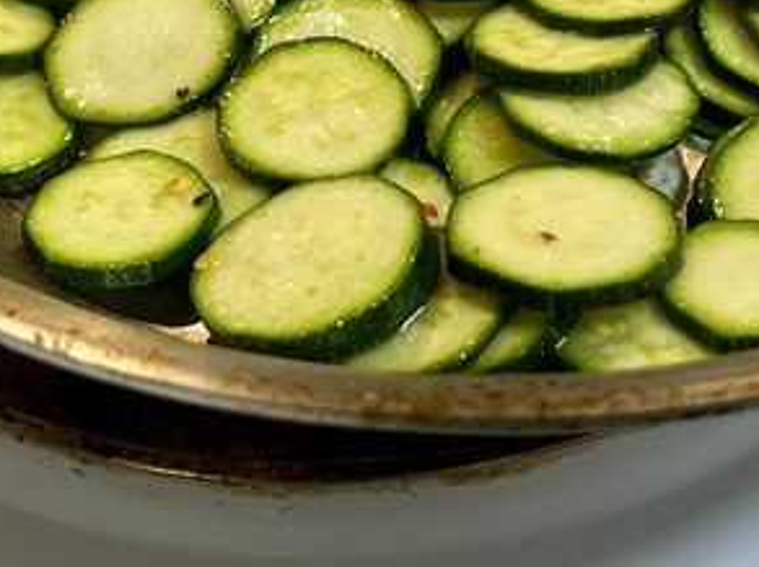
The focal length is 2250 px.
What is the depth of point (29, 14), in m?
0.45
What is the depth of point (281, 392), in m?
0.32
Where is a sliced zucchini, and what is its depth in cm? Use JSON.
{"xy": [317, 270], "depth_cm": 38.1}
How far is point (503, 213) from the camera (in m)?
0.39
